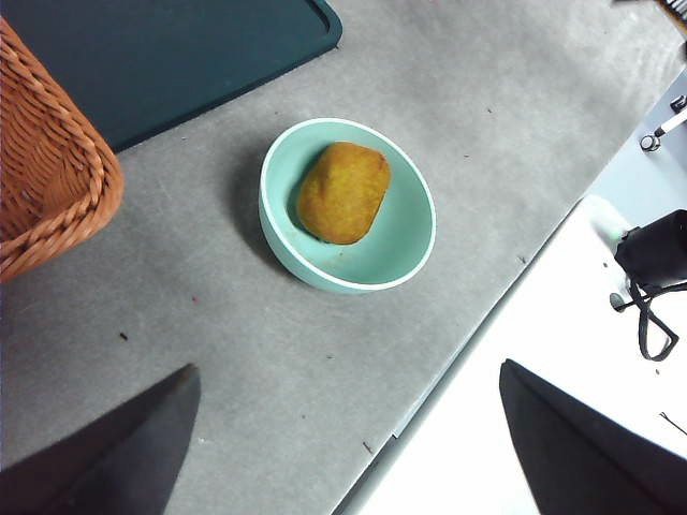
Cam view up-or-down from the gripper's centerline for the wicker basket near x=60, y=174:
up
forward gap from fingertips along the tool axis to the dark teal tray near x=142, y=64 (m):
0.256
remaining TCP advance to the mint-teal bowl near x=397, y=246 (m):
0.216
wrist-cam vertical offset from the gripper axis to the dark teal tray near x=142, y=64 (m; positive means up):
0.078
L/R of the mint-teal bowl near x=397, y=246 w.r.t. gripper:
right
the wicker basket near x=60, y=174 approach depth from the jaw tips (m):
0.142
